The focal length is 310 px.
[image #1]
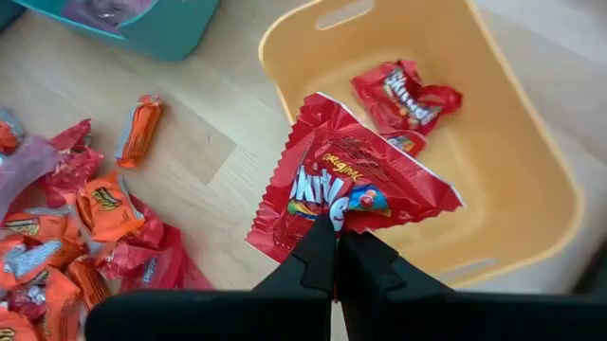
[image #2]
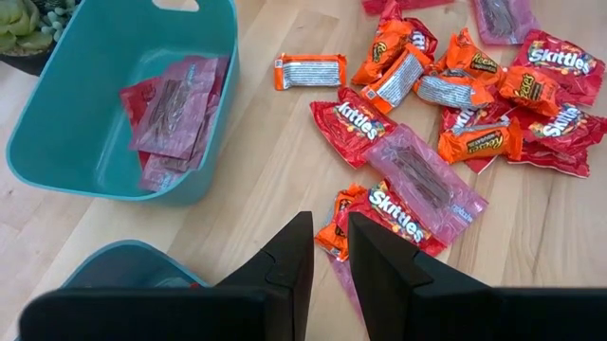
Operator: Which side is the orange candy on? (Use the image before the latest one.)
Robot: left
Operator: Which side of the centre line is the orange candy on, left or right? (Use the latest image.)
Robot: right
